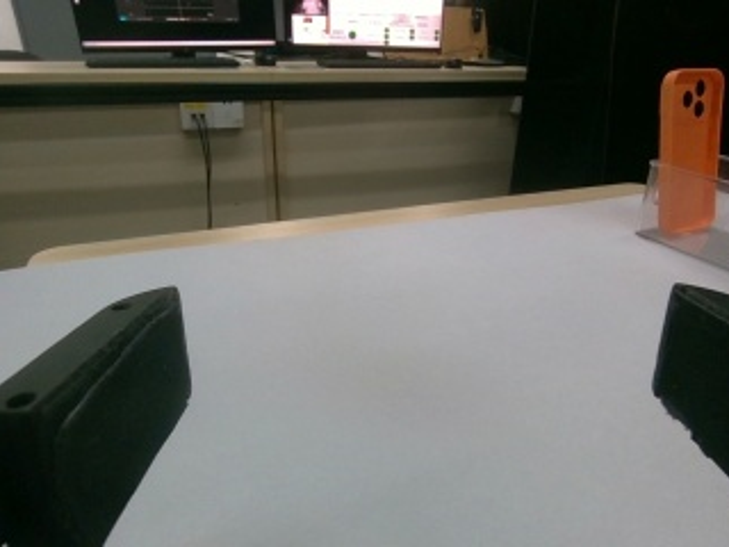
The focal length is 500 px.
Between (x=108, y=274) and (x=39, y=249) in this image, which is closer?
(x=108, y=274)

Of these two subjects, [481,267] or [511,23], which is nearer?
[481,267]

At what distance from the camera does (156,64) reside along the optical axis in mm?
1447

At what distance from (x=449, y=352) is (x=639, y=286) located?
0.190 m

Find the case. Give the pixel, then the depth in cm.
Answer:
(693,149), 47.0 cm

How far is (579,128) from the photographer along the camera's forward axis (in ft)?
4.807

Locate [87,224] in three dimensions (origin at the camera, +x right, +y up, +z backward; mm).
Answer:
(-768, 136, -1377)

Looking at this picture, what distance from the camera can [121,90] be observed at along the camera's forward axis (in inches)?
49.56

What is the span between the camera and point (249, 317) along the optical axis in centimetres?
33.5

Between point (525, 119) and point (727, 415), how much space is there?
1.515 meters

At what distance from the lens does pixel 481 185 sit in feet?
6.291

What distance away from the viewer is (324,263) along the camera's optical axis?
0.415 metres

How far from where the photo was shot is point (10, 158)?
124.2 cm

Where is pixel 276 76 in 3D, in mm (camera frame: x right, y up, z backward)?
(-254, 571, -1434)

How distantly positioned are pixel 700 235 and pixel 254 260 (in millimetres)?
396

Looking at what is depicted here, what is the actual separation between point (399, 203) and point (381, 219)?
1250 millimetres

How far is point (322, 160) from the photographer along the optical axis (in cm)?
161.5

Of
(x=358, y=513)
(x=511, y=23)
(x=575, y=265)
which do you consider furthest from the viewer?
(x=511, y=23)
